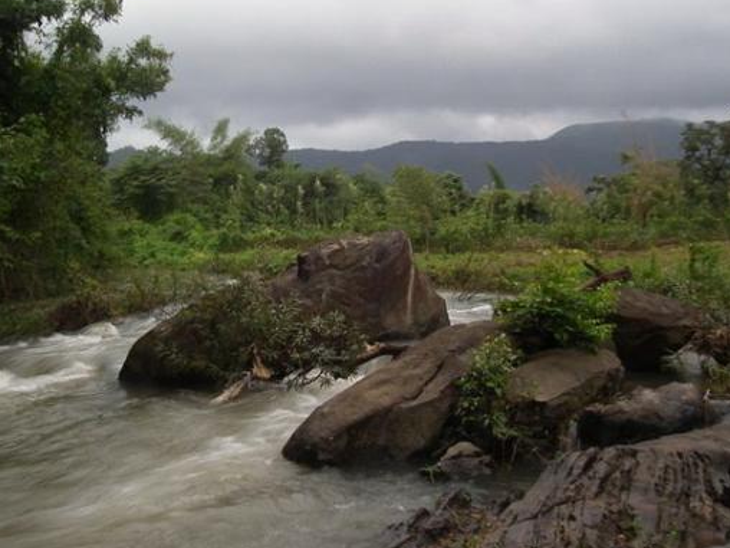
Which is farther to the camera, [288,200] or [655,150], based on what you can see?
[288,200]

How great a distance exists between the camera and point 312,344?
9.04 metres

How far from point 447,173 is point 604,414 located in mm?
23577

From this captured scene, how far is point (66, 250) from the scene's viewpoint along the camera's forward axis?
15.0 m

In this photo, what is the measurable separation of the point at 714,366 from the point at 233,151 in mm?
29601

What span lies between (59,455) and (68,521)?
1.79 meters

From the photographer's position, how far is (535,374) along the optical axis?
6.84 metres

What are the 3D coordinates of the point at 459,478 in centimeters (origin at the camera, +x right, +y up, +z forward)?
(68, -148, 598)

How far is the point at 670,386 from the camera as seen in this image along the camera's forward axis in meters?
6.79

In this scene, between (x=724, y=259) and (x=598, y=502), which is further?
(x=724, y=259)

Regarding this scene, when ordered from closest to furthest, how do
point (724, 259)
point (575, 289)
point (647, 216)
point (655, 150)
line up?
point (575, 289) → point (724, 259) → point (647, 216) → point (655, 150)

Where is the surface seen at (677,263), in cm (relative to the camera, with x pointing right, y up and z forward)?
(514, 17, 1383)

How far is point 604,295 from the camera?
7.34m

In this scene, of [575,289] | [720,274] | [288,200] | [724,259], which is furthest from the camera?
[288,200]

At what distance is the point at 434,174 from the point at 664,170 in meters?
6.27

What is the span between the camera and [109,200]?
17.4m

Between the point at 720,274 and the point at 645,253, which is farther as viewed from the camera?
the point at 645,253

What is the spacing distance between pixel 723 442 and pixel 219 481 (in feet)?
11.7

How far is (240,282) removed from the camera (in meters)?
9.54

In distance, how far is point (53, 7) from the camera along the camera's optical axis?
16.2 m

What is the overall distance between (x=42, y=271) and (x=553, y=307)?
1053 cm

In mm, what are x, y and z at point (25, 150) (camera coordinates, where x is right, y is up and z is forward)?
(-5916, 2151, 13573)

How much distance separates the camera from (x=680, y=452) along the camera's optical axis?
5287mm
